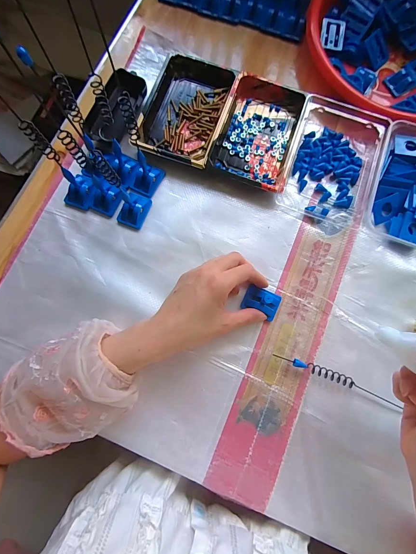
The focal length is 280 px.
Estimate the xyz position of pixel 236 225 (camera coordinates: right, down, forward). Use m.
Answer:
(0.039, -0.070, 0.376)

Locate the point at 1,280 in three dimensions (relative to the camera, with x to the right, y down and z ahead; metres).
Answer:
(-0.264, 0.004, 0.363)

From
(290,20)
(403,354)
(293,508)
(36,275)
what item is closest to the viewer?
(403,354)

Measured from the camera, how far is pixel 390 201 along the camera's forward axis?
1.221ft

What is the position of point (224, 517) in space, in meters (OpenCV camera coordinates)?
(0.020, 0.280, 0.329)

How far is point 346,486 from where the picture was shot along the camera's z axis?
0.32m

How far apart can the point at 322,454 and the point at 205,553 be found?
0.16 m

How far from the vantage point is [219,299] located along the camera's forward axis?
29.6 centimetres

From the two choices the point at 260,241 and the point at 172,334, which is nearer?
the point at 172,334

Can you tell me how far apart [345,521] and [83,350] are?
342 mm

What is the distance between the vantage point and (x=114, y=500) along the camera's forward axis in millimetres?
291

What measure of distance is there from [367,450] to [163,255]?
34.1cm

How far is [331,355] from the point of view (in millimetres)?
345

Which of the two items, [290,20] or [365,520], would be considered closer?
[365,520]

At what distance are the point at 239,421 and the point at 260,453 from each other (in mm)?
41

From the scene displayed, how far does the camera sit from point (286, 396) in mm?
335

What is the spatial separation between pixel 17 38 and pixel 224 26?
76.9cm

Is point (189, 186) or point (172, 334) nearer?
point (172, 334)

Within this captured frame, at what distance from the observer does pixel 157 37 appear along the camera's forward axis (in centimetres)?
42.8

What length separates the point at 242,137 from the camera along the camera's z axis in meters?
0.40

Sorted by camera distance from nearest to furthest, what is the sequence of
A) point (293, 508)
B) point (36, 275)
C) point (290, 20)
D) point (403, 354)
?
point (403, 354)
point (293, 508)
point (36, 275)
point (290, 20)

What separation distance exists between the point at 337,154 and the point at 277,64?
0.19m

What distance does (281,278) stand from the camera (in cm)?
36.5
